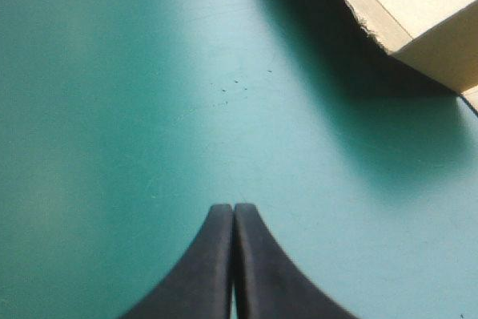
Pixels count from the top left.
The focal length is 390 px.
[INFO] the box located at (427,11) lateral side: right
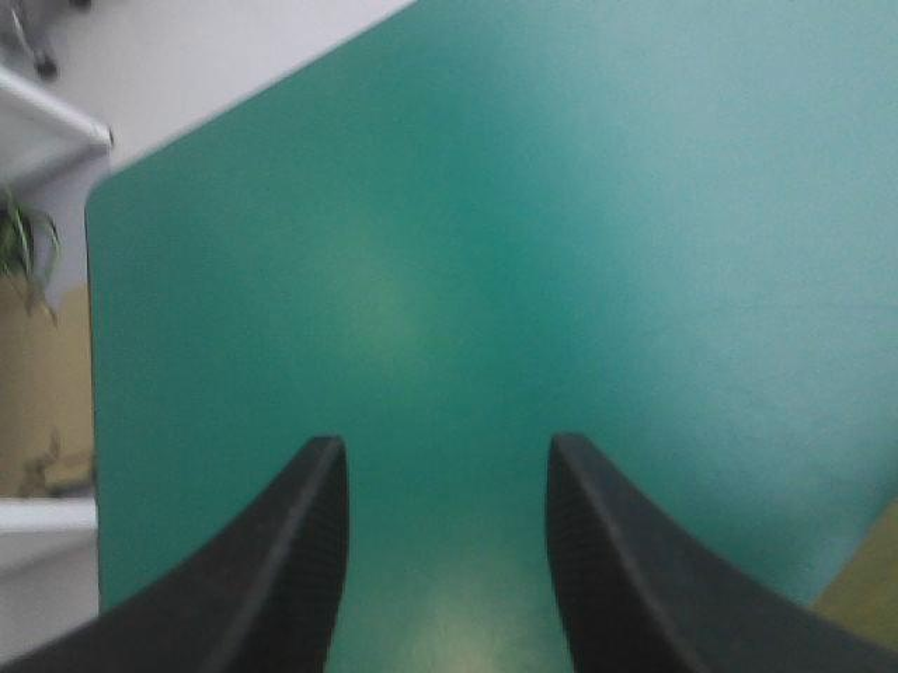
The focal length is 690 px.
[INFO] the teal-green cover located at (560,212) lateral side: right
